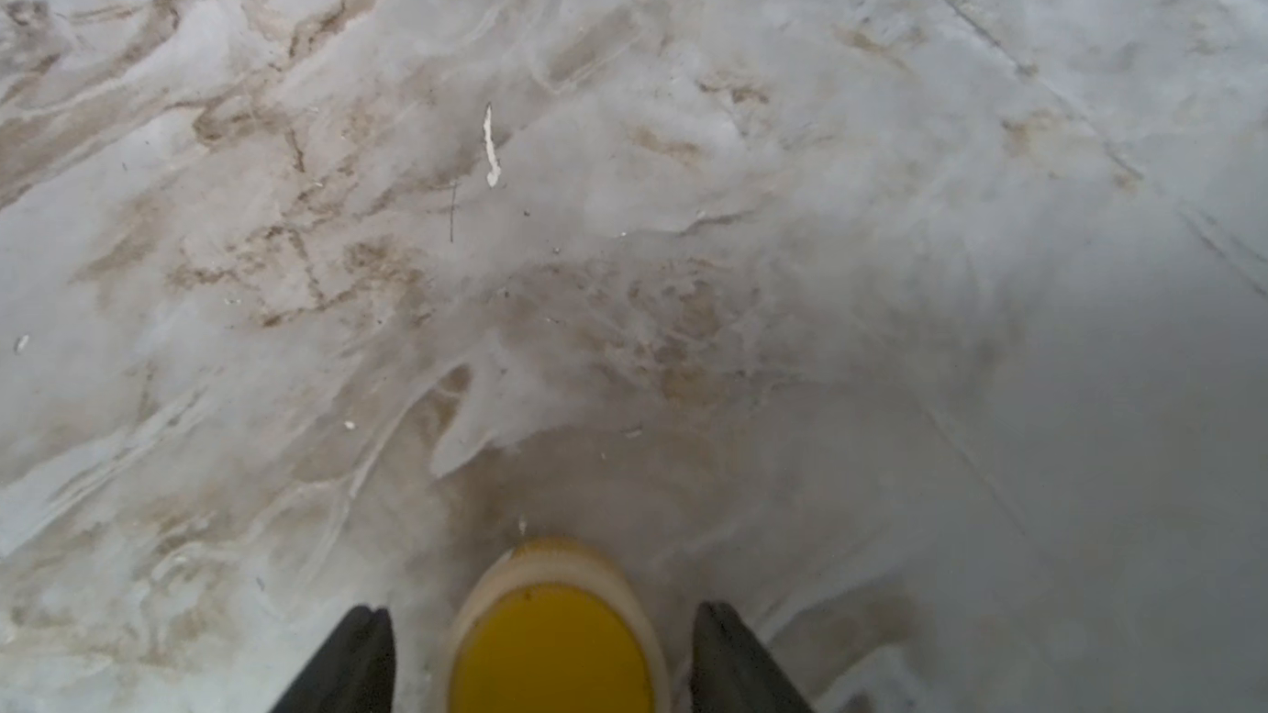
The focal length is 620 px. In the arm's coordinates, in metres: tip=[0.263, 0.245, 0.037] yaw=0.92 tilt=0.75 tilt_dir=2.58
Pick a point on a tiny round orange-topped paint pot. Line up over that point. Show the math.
Tiny round orange-topped paint pot: pixel (552, 700)
Spot straight below the gripper: (546, 636)
Offset right in the picture ≈ 0.001 m
Offset up in the picture ≈ -0.008 m
Picture right, in the arm's axes = (cos(yaw), sin(yaw)) = (cos(0.92), sin(0.92)) = (0.606, 0.796)
Picture up, in the arm's axes = (-sin(yaw), cos(yaw)) = (-0.796, 0.606)
Move = offset right × picture right + offset up × picture up = 0.001 × (0.606, 0.796) + (-0.008) × (-0.796, 0.606) = (0.007, -0.004) m
Target = tip + move = (0.263, 0.245) + (0.007, -0.004) = (0.270, 0.241) m
Length of the move = √(0.007² + (-0.004)²) = 0.008 m
Lined up before moving (within 0.02 m)? 0.008 < 0.02, so yes
